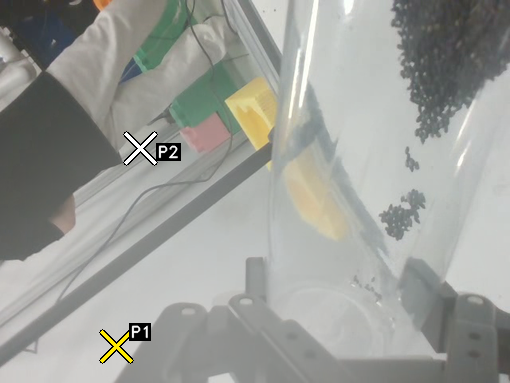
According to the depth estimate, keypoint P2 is 3.45m from the camera.
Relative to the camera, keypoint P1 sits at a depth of 1.37m.
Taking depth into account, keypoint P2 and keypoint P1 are 2.25m apart.
